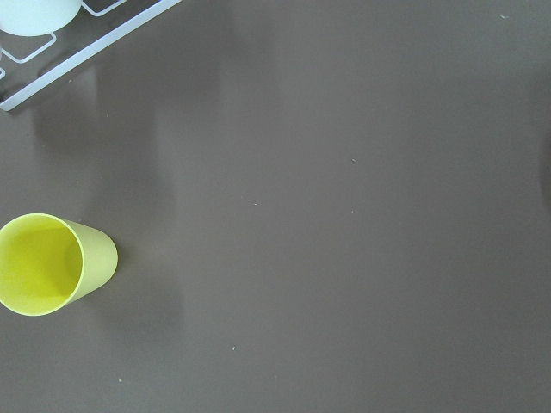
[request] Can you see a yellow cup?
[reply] Yes.
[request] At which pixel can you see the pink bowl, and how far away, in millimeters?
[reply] This photo doesn't show any pink bowl.
